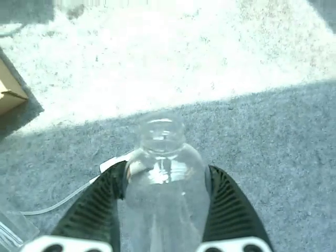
Say which is more distant from the camera: the spot at column 137, row 12 or the spot at column 62, row 232. Tell me briefly.
My answer is the spot at column 137, row 12.
Say which is more distant from the camera: the spot at column 247, row 207 or the spot at column 133, row 41. Tell me briefly.
My answer is the spot at column 133, row 41.
Say which is more distant from the camera: the spot at column 300, row 200 or the spot at column 8, row 218. Tell me briefly.
My answer is the spot at column 300, row 200.
How long would a straight line from the spot at column 137, row 12 to the spot at column 186, row 73 be? Tell me briefly.
Best guess: 3.2 inches.
please estimate depth for the spot at column 186, row 73
Tell me briefly.
The depth is 10.0 inches.
How far off is the carpet @ column 273, row 136 from the spot at column 133, row 41? Tell me briefly.
7.3 inches or so.
At what distance from the camera does the carpet @ column 273, row 136 appear? Tell me briefly.
I'd estimate 10.5 inches.
